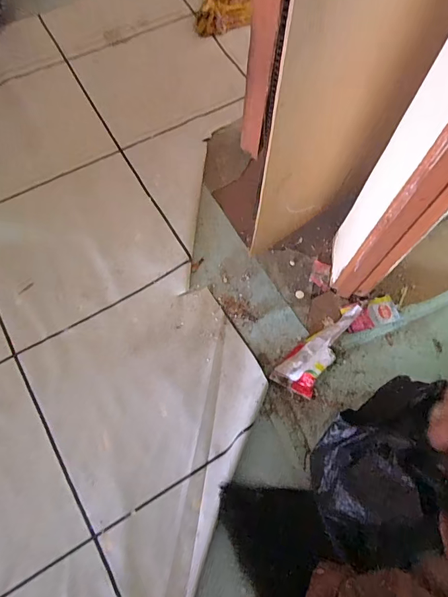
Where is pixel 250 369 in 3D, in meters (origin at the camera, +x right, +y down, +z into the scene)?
(0.040, 0.109, 0.577)

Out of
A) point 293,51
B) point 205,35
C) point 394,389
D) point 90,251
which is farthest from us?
point 205,35

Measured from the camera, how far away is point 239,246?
673mm

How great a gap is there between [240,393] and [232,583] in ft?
0.79

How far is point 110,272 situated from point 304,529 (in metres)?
0.49

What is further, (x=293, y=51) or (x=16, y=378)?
(x=16, y=378)

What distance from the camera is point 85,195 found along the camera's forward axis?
69.9 cm

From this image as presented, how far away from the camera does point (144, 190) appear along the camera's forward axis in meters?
0.70

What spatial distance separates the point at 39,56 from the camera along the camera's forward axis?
2.734 feet

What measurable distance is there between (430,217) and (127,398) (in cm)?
46.6

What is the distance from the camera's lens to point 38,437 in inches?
21.55

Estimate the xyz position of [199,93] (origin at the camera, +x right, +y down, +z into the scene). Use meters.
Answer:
(-0.052, -0.440, 0.807)

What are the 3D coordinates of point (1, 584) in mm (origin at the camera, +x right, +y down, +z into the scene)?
(-283, 364, 480)

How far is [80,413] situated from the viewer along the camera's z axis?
54.7 cm

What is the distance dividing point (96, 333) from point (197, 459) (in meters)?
0.25

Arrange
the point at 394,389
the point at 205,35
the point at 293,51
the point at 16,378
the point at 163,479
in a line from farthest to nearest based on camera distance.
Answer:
the point at 205,35 → the point at 16,378 → the point at 163,479 → the point at 394,389 → the point at 293,51

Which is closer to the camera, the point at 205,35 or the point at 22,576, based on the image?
the point at 22,576

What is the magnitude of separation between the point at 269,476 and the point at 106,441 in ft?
0.77

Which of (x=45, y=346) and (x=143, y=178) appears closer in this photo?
(x=45, y=346)

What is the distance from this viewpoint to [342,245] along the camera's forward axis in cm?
62.1

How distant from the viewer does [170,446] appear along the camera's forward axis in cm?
53.6

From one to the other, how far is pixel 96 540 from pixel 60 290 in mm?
375

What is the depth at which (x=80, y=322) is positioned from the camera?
0.61 m
